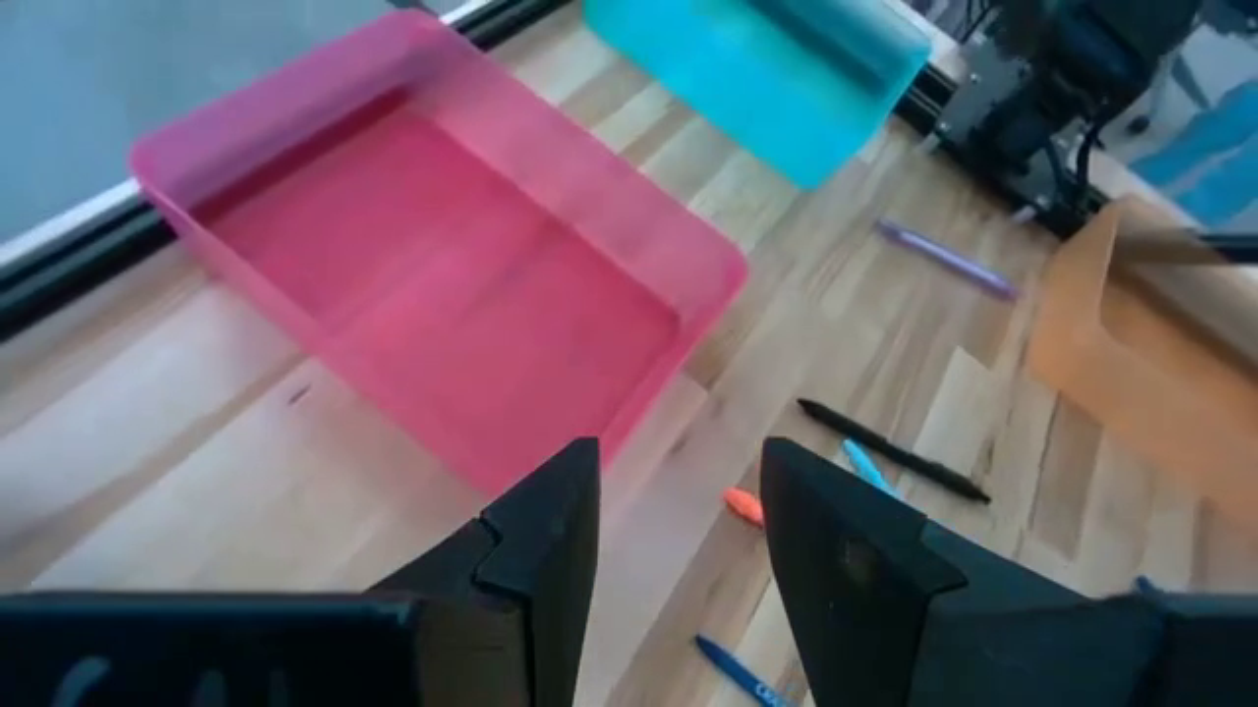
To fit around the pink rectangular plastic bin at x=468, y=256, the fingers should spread 26.7 cm.
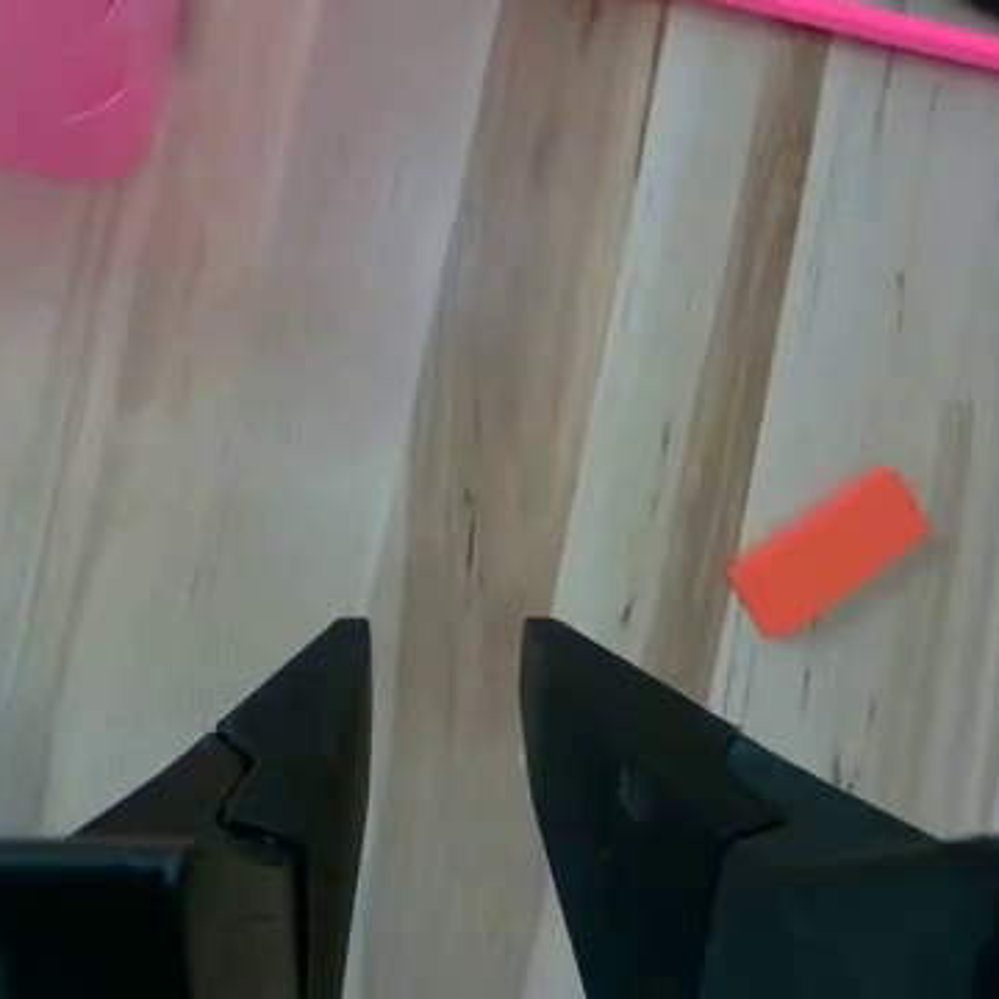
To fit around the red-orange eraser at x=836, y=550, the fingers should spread 2.4 cm.
